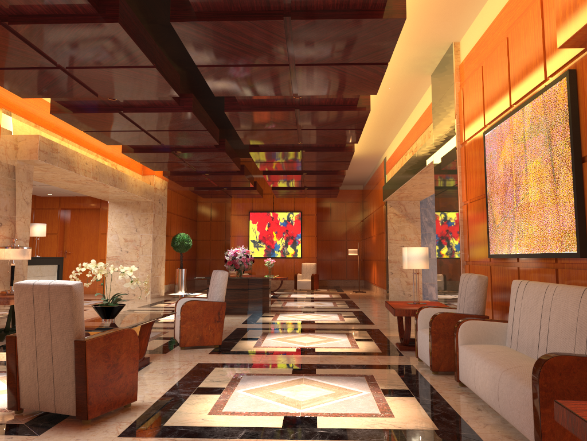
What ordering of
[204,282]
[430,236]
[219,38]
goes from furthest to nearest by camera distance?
[204,282]
[430,236]
[219,38]

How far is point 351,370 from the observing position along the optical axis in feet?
16.8

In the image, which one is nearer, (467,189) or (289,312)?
(467,189)

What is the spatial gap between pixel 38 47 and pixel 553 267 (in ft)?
17.7

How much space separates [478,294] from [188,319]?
135 inches

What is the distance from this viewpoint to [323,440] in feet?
10.3

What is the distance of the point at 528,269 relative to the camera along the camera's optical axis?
4.82 m

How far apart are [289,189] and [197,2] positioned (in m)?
11.7

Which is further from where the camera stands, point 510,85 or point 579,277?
point 510,85

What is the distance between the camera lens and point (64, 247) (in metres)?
16.2

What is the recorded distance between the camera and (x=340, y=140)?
30.7ft

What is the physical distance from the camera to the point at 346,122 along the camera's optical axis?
8096 millimetres

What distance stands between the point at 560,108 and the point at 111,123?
658 cm

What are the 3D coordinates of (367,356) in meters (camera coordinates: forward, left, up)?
(5.85, -0.85, -1.80)

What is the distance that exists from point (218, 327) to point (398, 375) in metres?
2.47

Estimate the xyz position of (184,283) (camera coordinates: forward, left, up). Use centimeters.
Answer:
(1644, 353, -271)

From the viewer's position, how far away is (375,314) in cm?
1021

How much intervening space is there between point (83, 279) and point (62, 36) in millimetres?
12550

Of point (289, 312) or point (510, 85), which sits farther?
point (289, 312)

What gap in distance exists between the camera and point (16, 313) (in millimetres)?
3621

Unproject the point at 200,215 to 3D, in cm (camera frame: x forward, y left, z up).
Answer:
(2139, 390, -65)

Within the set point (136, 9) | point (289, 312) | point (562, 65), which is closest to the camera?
point (562, 65)

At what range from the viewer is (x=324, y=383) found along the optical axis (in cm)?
458
